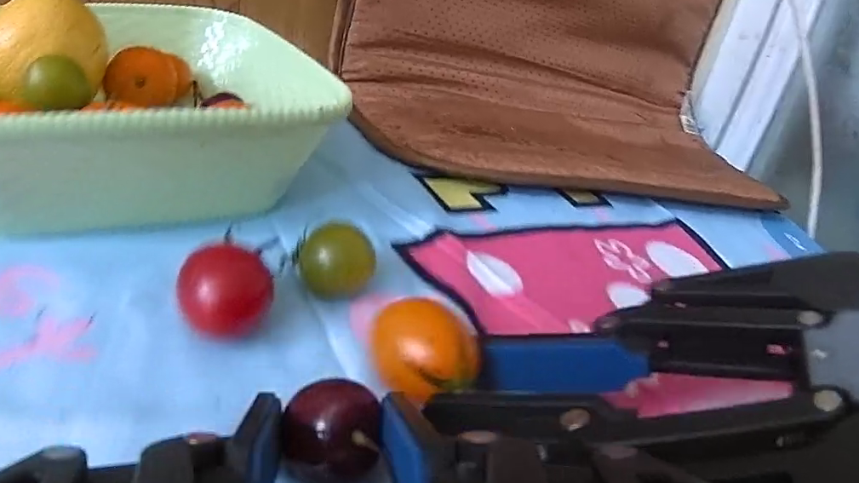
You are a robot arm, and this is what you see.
<question>To tow the yellow citrus at column 42, row 23 further from the centre of the photo, which side of it should the rope be tied to, right or left?</question>
<answer>Left</answer>
<question>Listing the tomato at column 222, row 280 and the yellow citrus at column 42, row 23 by position from left to right, someone accidentally reversed the order. Which ended up first, the yellow citrus at column 42, row 23 or the tomato at column 222, row 280?</question>
<answer>The tomato</answer>
<question>With sorted(objs, key=lambda o: -o.x), would the tomato at column 222, row 280 appear after or before a detection at the image's centre column?</question>
<answer>After</answer>
